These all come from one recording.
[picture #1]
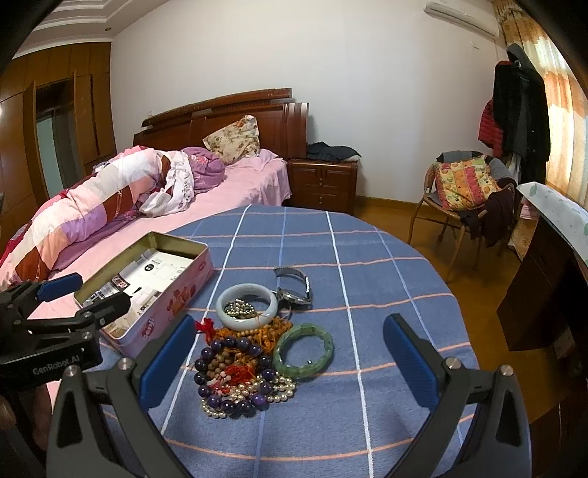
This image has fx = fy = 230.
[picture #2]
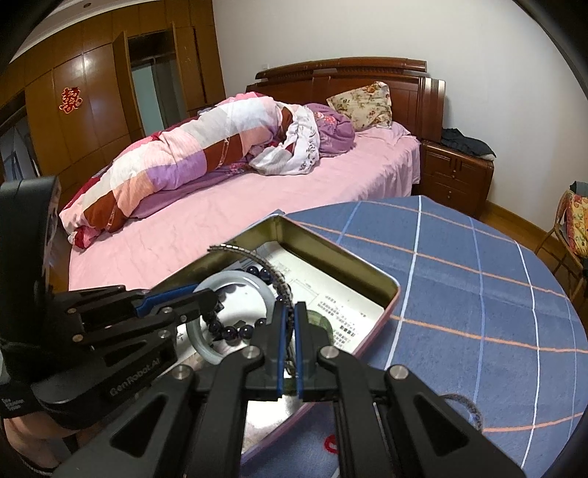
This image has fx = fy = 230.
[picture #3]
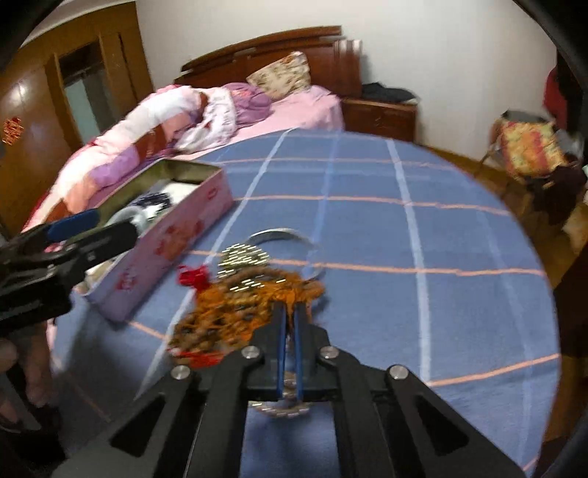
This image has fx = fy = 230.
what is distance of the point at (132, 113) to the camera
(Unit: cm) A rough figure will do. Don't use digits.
sixty-seven centimetres
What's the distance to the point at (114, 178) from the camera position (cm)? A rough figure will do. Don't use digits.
seventy centimetres
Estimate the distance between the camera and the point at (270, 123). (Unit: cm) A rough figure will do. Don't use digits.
ninety-nine centimetres
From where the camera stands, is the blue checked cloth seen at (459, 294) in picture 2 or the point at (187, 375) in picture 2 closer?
the point at (187, 375) in picture 2
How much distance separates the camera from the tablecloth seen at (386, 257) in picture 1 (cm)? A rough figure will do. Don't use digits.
thirty-five centimetres
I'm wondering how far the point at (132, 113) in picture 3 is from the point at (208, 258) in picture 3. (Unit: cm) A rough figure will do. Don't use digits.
ninety-seven centimetres
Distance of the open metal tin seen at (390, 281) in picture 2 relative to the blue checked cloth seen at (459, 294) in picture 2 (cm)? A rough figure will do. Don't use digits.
ten centimetres
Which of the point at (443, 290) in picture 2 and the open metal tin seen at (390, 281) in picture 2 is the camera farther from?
the point at (443, 290) in picture 2
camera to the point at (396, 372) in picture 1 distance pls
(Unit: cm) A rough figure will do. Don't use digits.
nineteen centimetres
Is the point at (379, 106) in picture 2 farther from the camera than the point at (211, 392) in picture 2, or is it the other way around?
the point at (379, 106) in picture 2
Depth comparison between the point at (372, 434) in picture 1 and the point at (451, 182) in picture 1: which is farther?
the point at (451, 182) in picture 1
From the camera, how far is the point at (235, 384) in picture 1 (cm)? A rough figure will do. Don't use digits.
eighteen centimetres
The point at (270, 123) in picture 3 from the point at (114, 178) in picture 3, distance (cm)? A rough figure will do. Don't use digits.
seventy-seven centimetres
